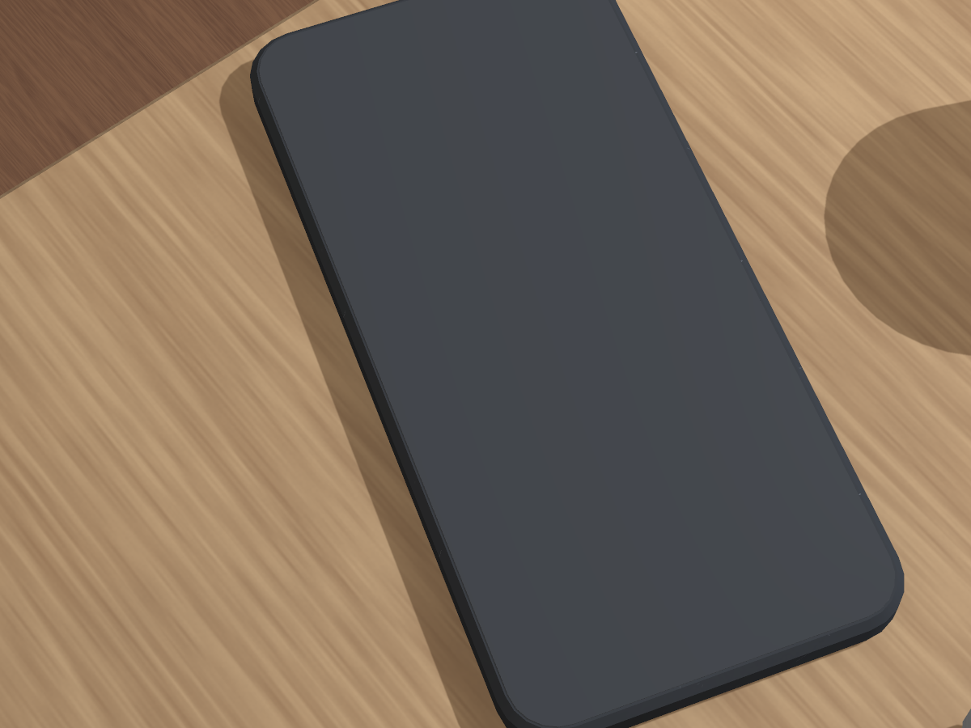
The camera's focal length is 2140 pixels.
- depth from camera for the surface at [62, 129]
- 156 centimeters
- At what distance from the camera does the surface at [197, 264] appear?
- 41 centimeters
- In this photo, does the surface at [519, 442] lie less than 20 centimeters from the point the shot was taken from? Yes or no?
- No
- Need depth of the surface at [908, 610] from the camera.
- 38 centimeters
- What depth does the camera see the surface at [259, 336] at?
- 41 centimeters
